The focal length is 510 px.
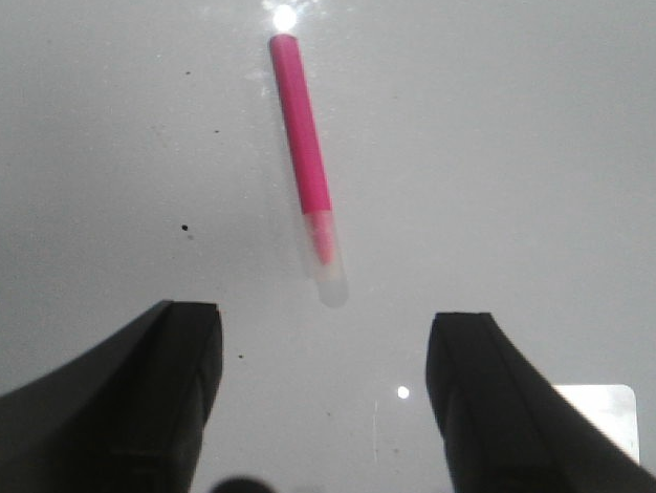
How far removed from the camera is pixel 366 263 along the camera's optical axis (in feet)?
0.86

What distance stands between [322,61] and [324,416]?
7.21 inches

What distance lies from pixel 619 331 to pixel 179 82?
10.17 inches

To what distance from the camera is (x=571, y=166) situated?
262 millimetres

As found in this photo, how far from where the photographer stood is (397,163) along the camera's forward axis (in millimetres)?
266

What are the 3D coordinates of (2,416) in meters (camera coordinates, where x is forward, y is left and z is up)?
(0.073, 0.045, -0.023)

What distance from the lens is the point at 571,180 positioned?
26.2cm

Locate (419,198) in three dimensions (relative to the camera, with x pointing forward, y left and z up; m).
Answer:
(0.264, -0.047, 0.025)

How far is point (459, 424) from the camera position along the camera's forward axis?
88 millimetres

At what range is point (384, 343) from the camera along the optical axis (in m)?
0.26

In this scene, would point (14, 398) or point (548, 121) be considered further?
point (548, 121)

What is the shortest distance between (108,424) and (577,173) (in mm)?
252

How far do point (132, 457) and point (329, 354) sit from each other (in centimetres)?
18.9

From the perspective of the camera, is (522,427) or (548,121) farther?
(548,121)

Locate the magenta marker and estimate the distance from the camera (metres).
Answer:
[303, 145], 0.256 metres

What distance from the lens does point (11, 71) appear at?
27.9 cm

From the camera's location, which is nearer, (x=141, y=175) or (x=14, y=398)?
(x=14, y=398)

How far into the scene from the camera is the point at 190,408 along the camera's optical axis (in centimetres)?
8.7
